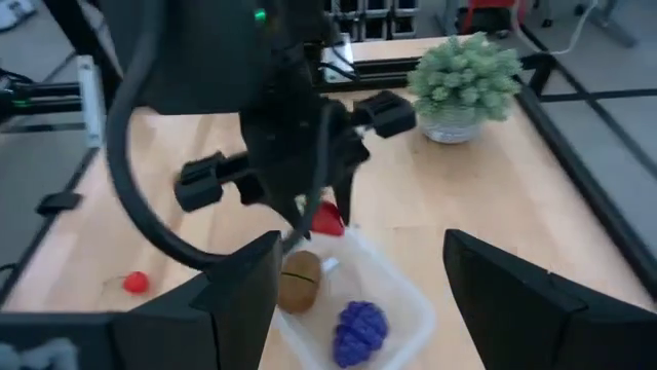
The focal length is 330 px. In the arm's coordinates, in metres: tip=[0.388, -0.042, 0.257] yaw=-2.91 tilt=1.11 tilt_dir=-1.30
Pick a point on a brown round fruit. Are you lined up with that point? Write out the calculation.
Brown round fruit: at (300, 281)
Going straight down, the gripper lands: below the picture
Error right in the picture: about -0.056 m
Error up in the picture: about 0.099 m
Picture right, in the arm's axes = (cos(yaw), sin(yaw)) = (cos(-2.91), sin(-2.91)) = (-0.973, -0.230)
Picture up, in the arm's axes = (-sin(yaw), cos(yaw)) = (0.230, -0.973)
Move = error right * picture right + error up * picture up = -0.056 * (-0.973, -0.230) + 0.099 * (0.230, -0.973) = (0.077, -0.083) m
Target = tip + move = (0.388, -0.042) + (0.077, -0.083) = (0.465, -0.125) m
Distance to move = sqrt(0.077^2 + (-0.083)^2) = 0.113 m
Lined up (within 0.02 m)? 0.113 >= 0.02, so no
